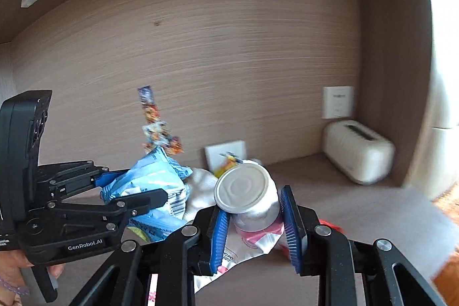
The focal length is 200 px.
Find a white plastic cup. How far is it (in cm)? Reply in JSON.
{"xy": [244, 191], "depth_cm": 9.9}
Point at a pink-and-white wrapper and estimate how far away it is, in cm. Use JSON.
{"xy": [243, 246], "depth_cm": 11.5}
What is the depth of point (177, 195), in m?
0.182
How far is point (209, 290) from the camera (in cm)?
23.7
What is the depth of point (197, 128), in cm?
43.0
